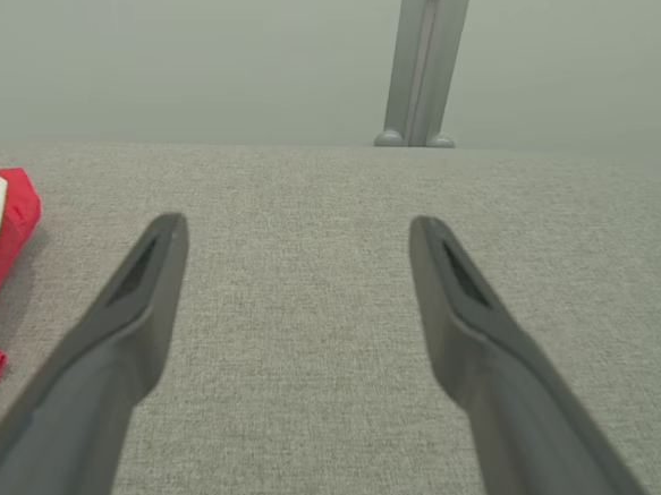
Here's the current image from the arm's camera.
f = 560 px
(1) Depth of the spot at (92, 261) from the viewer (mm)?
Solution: 293
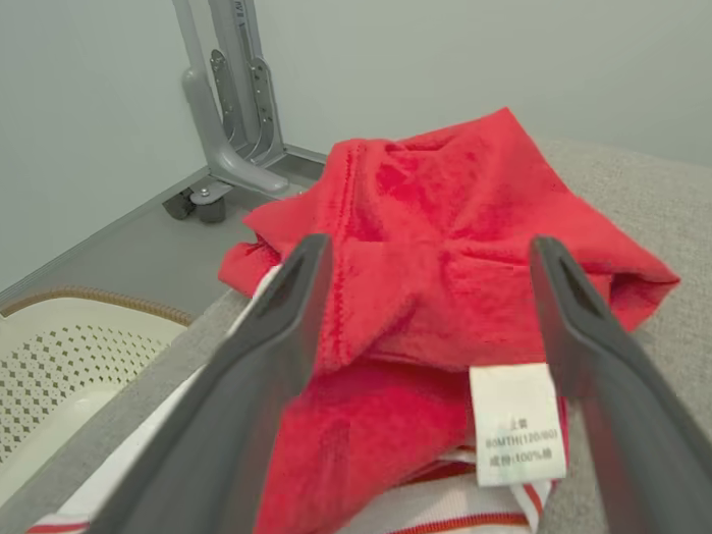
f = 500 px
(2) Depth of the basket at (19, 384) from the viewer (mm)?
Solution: 594
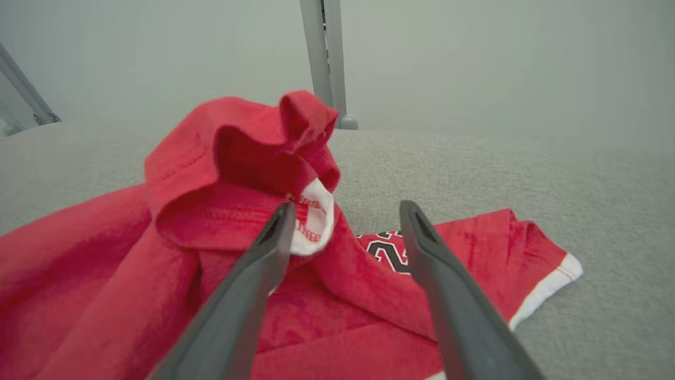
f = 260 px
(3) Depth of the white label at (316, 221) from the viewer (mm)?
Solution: 112
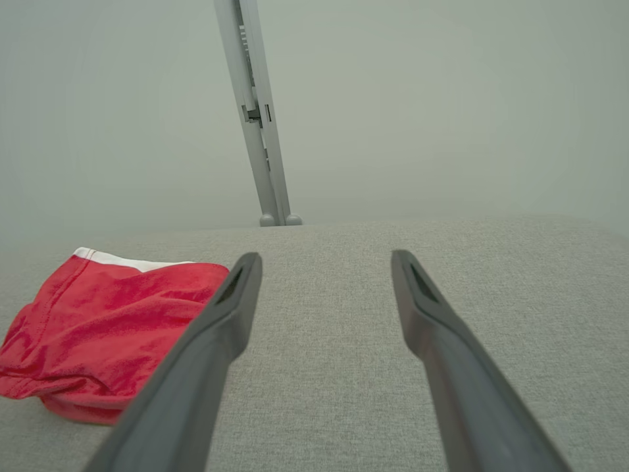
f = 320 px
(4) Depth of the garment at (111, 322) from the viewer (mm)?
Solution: 258
